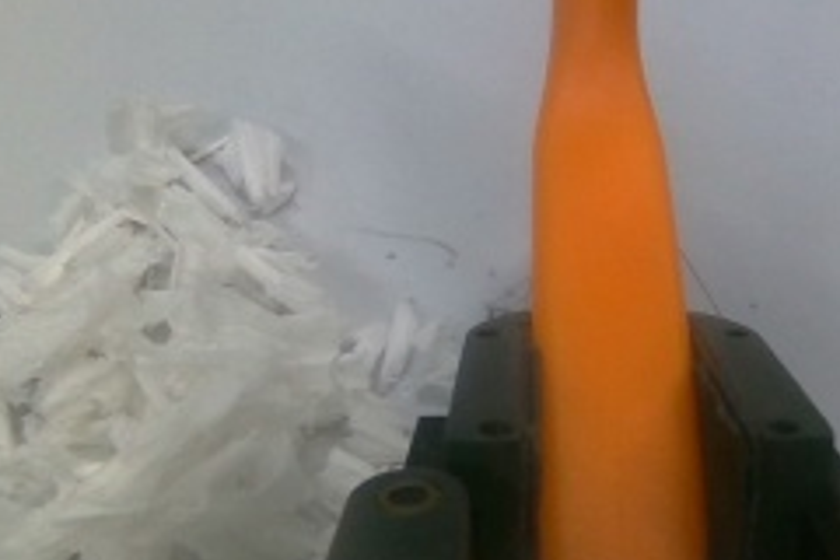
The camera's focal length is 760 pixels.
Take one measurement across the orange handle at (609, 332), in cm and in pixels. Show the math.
Real size ≈ 1.9 cm
Endpoints: (537, 332), (687, 332)
Size in pixels = 687 - 537 = 150 px
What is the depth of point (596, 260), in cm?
9.2
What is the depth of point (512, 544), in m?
0.077
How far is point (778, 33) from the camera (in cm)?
22.9
